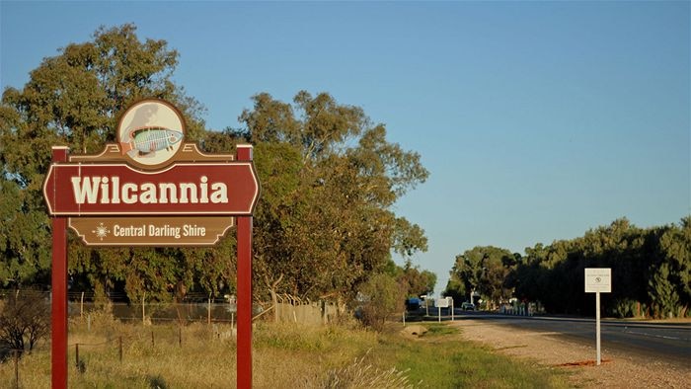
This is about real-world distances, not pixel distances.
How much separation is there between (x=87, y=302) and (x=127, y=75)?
11.4 meters

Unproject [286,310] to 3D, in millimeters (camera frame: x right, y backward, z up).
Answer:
(-2809, -44812, -5547)

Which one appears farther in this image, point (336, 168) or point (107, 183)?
point (336, 168)

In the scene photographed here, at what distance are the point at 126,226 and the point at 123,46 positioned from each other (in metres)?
34.8

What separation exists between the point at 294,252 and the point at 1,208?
22.1m

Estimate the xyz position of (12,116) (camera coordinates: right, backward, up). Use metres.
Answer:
(-15.96, -44.91, 3.76)

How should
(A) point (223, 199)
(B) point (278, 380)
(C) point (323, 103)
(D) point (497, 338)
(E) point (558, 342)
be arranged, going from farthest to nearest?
(C) point (323, 103) > (D) point (497, 338) > (E) point (558, 342) > (B) point (278, 380) > (A) point (223, 199)

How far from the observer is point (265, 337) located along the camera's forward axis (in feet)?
113

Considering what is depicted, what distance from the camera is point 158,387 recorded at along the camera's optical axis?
53.9 ft

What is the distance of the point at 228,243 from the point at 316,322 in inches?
224

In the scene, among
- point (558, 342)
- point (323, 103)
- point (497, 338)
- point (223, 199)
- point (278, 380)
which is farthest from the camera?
point (323, 103)

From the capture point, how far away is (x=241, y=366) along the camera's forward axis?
1283cm

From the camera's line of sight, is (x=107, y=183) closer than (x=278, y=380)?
Yes

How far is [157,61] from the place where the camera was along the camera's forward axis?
47062mm

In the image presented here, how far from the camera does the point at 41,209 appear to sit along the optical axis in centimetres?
5316

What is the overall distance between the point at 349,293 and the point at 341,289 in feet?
7.99

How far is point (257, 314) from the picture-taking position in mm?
45062

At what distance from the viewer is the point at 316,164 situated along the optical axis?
6594 centimetres

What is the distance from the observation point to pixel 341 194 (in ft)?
165

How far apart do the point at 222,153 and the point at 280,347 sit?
20532 millimetres

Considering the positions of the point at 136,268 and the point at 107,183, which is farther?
the point at 136,268

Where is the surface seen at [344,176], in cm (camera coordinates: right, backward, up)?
(-8, -5231, 102)

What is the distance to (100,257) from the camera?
43.7m
